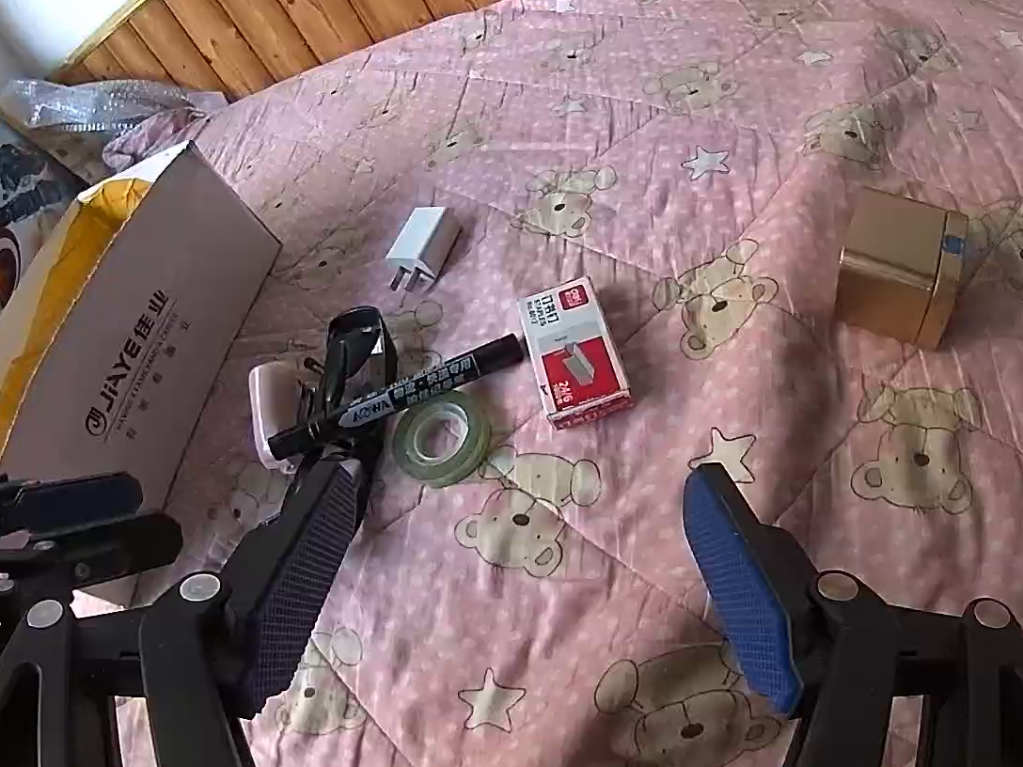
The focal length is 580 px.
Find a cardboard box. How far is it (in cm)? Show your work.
Position in the image: (577, 370)
Edge pixels: (534, 367), (611, 340)
Size in pixels = √((611 − 534)² + (367 − 340)²) = 82 px
Physical size ≈ 3.6 cm
Depth = focal length × physical size / size in pixels = 580 × 3.6 / 82 = 25.5 cm
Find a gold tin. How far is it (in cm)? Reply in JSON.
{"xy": [902, 256], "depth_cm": 18.8}
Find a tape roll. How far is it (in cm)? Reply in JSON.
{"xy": [442, 438], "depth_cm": 27.7}
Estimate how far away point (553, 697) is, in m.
0.178
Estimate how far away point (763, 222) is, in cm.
26.8
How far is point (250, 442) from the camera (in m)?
0.325
